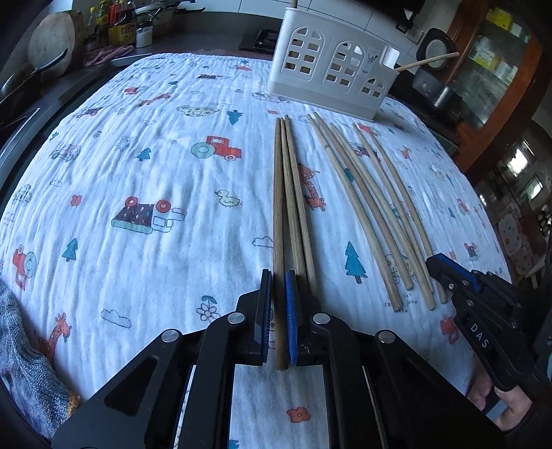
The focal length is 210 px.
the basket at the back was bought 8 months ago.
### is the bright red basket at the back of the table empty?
the basket at the back is actually white or light grey, not red, and it has at least one stick in it.

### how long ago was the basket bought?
8 months ago

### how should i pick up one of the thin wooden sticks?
grip it gently near the middle so it stays balanced and doesn't roll or snap.

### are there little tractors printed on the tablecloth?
yes, there are tractors printed on it.

### Which one's further back, the point at (x=343, y=336) or the dark chopsticks @ (x=288, y=204)?
The dark chopsticks @ (x=288, y=204).

### Could you estimate how far the point at (x=168, y=186) is from the camera? Round it. Write numbers in words.
Fifteen centimetres.

